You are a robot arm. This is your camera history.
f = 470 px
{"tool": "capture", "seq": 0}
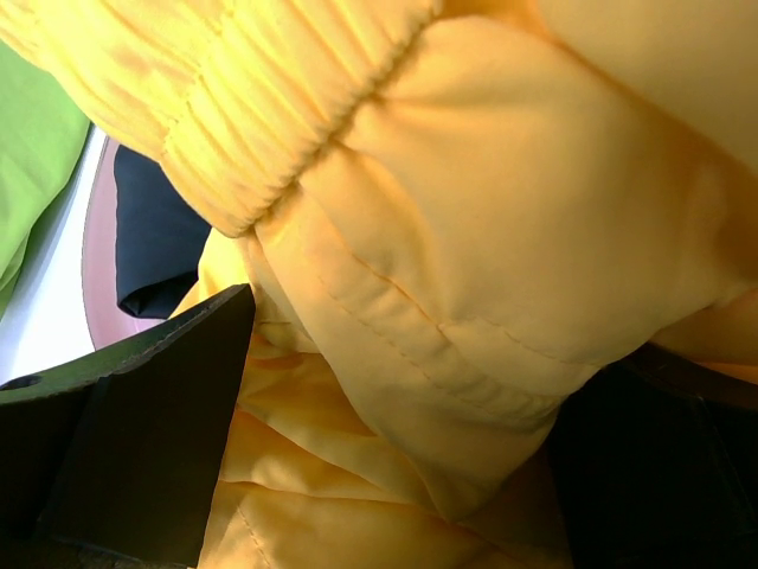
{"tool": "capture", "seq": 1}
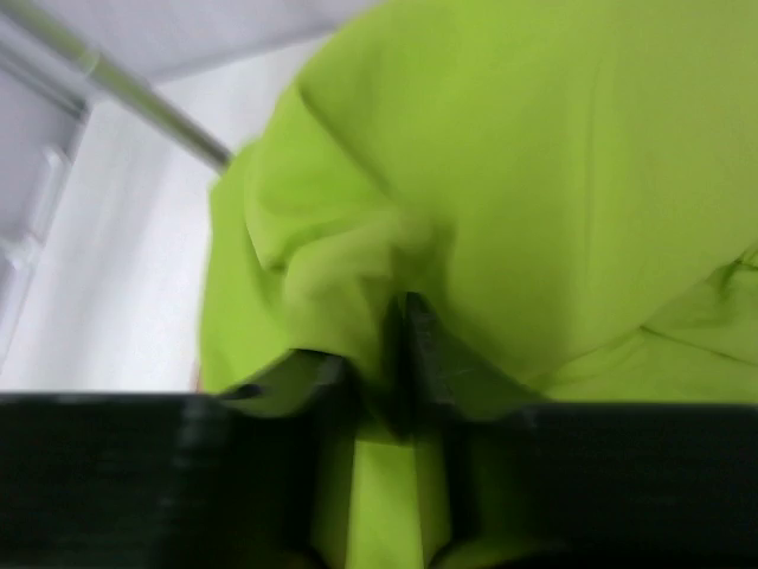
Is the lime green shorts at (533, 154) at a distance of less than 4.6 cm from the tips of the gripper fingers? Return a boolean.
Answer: False
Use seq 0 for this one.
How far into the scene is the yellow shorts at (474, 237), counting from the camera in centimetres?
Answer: 7.6 cm.
